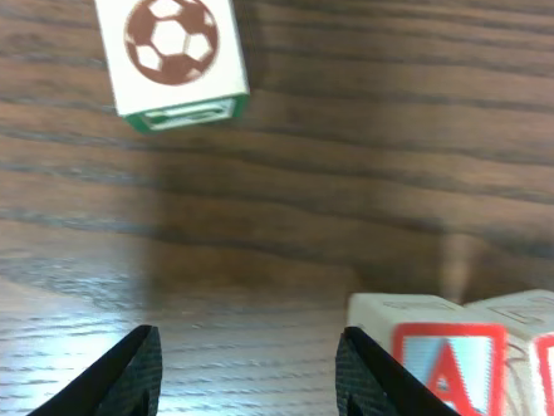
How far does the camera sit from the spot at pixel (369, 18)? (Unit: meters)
0.128 meters
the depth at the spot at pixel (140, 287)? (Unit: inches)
4.6 inches
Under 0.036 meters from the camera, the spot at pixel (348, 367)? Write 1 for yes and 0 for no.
0
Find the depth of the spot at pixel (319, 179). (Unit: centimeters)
12.6 centimeters
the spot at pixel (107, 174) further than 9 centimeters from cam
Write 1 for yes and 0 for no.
1
